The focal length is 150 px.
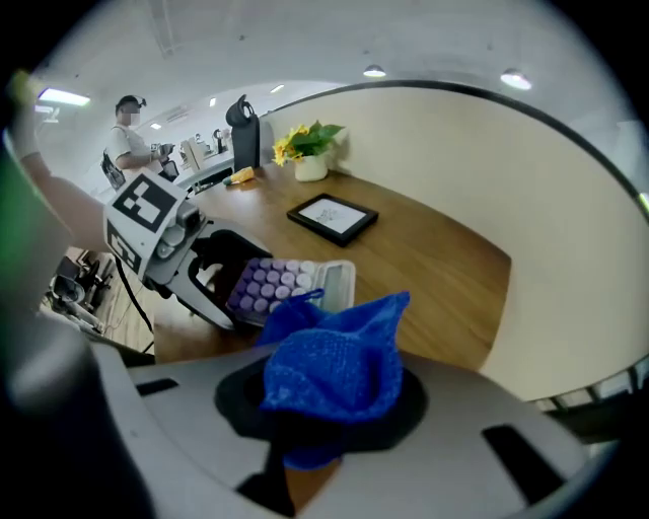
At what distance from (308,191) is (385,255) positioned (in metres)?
0.299

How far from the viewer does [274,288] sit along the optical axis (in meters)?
0.173

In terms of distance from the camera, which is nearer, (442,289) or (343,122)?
(442,289)

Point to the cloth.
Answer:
(335, 366)

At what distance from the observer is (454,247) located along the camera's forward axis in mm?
231

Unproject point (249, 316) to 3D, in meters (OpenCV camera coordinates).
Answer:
(-0.087, 0.062, 0.158)

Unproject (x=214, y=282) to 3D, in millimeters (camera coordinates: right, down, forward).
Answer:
(-185, 33, 220)

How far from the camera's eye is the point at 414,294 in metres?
0.184

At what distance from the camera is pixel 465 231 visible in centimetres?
25.7

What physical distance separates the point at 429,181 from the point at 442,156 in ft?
0.214

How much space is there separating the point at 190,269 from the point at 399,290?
25.6cm

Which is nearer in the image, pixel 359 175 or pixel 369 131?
pixel 369 131

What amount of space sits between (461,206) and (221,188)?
0.840m

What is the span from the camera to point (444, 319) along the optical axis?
157mm

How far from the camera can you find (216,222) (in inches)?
7.18

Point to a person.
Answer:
[128, 143]

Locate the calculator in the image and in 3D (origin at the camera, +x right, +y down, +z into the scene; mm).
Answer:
[286,285], at (-47, 27, 175)

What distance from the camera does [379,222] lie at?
0.289 meters

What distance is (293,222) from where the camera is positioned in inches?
12.24

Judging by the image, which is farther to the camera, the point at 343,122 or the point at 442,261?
the point at 343,122
